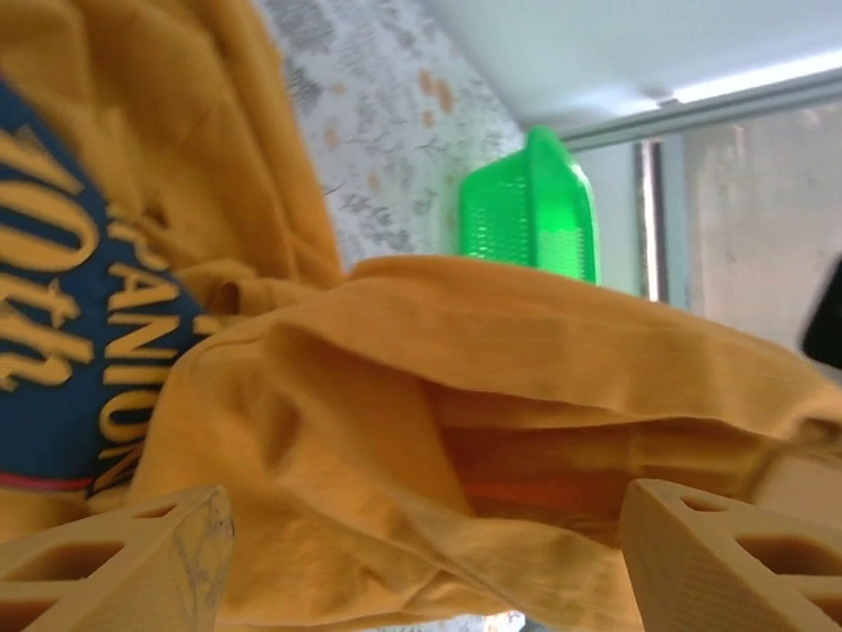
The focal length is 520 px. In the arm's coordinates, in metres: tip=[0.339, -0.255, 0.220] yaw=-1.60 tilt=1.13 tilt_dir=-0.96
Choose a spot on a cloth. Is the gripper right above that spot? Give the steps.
Cloth: pixel (425, 431)
Where the gripper would land: (42, 458)
Error right in the picture ≈ 0.032 m
Error up in the picture ≈ 0.010 m
Picture right, in the arm's axes = (cos(yaw), sin(yaw)) = (cos(-1.60), sin(-1.60)) = (-0.029, -1.000)
Picture up, in the arm's axes = (-sin(yaw), cos(yaw)) = (1.000, -0.029)
Move = error right × picture right + error up × picture up = 0.032 × (-0.029, -1.000) + 0.010 × (1.000, -0.029) = (0.009, -0.032) m
Target = tip + move = (0.339, -0.255) + (0.009, -0.032) = (0.348, -0.287) m
Length of the move = √(0.009² + (-0.032)²) = 0.033 m
Lined up (within 0.02 m)? 0.033 ≥ 0.02, so no
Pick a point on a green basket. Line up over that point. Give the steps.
Green basket: pixel (528, 213)
Where the gripper would land: (42, 458)
Error right in the picture ≈ 0.392 m
Error up in the picture ≈ 0.184 m
Picture right, in the arm's axes = (cos(yaw), sin(yaw)) = (cos(-1.60), sin(-1.60)) = (-0.029, -1.000)
Picture up, in the arm's axes = (-sin(yaw), cos(yaw)) = (1.000, -0.029)
Move = error right × picture right + error up × picture up = 0.392 × (-0.029, -1.000) + 0.184 × (1.000, -0.029) = (0.173, -0.397) m
Target = tip + move = (0.339, -0.255) + (0.173, -0.397) = (0.512, -0.652) m
Length of the move = √(0.173² + (-0.397)²) = 0.433 m
Lined up before moving (within 0.02 m)? 0.433 ≥ 0.02, so no
